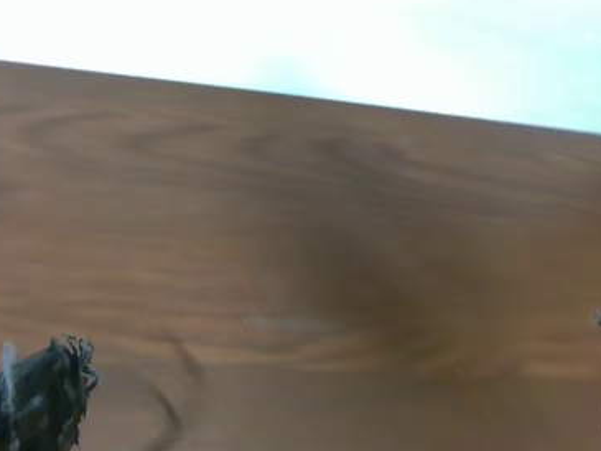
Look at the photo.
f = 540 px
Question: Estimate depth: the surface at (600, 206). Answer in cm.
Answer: 65.6cm

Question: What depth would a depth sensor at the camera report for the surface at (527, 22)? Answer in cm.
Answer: 58.0cm

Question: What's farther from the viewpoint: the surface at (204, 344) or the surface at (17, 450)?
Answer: the surface at (204, 344)

